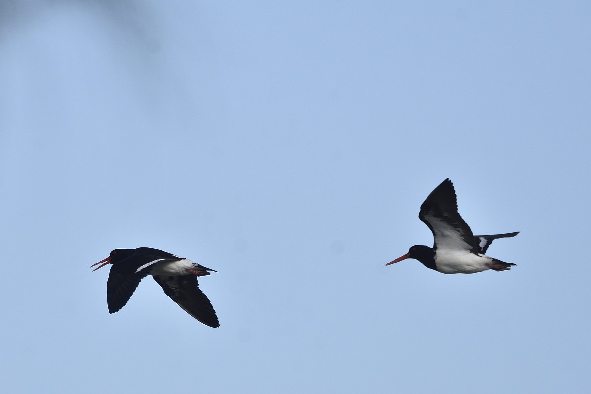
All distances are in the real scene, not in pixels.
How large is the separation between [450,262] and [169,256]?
6.95m

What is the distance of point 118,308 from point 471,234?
812 cm

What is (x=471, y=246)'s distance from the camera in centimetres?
2145

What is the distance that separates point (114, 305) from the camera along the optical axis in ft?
68.5

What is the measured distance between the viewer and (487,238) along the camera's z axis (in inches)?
917

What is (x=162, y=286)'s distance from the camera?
24312 mm

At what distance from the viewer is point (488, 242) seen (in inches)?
908

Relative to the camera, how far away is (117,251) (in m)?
25.5

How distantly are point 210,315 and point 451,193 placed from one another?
23.8ft

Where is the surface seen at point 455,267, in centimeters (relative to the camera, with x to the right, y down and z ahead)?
(372, 164, 2167)

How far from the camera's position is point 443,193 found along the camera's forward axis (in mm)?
20078

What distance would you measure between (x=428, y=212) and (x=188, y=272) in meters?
6.51

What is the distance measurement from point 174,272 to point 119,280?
7.87 ft

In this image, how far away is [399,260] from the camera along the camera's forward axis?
2334 centimetres

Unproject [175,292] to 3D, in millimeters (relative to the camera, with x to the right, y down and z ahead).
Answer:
(-3115, 2466, 24094)

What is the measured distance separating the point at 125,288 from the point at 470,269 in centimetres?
794

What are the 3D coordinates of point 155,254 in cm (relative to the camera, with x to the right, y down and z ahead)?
(-349, 145, 2328)

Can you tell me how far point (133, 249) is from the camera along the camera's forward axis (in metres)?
24.9
